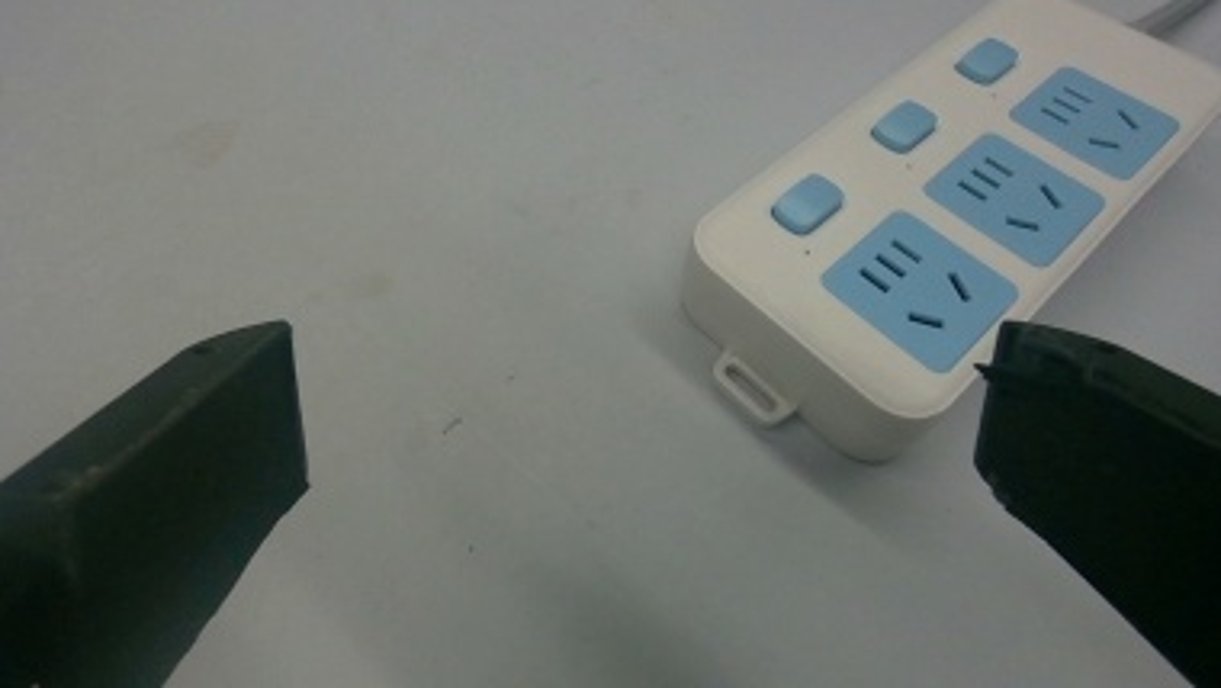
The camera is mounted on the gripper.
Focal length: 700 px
width of the power strip in scene:
70 millimeters.
